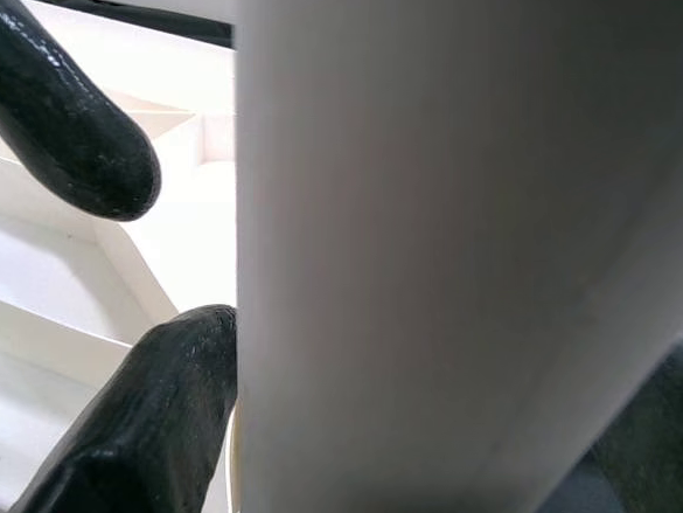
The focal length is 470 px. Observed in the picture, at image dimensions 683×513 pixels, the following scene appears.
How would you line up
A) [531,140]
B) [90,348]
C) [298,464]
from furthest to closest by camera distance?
[90,348], [298,464], [531,140]

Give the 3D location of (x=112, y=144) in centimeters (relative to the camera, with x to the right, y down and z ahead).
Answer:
(-4.9, -2.4, 10.0)

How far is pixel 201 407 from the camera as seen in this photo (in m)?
0.07

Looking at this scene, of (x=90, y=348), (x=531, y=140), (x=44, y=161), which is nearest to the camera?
(x=531, y=140)

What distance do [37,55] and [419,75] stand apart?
3.27 inches

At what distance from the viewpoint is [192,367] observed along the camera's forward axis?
6.8 centimetres

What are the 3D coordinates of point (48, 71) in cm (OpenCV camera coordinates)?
(-5.8, -3.7, 9.2)

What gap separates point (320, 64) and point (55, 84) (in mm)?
69

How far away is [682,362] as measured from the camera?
0.06 meters

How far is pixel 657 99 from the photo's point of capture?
1.79 inches

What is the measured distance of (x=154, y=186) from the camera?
0.11 metres

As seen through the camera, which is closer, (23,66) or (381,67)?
(381,67)

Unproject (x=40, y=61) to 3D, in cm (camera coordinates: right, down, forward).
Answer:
(-5.9, -3.8, 9.2)

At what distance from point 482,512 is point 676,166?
0.05 metres

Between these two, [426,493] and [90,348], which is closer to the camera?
[426,493]

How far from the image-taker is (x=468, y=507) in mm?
63

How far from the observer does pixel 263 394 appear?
71 mm

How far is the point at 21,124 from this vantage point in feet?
0.30

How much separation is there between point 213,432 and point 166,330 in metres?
0.02

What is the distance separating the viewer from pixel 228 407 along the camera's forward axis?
72 millimetres

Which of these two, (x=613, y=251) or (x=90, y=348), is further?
(x=90, y=348)
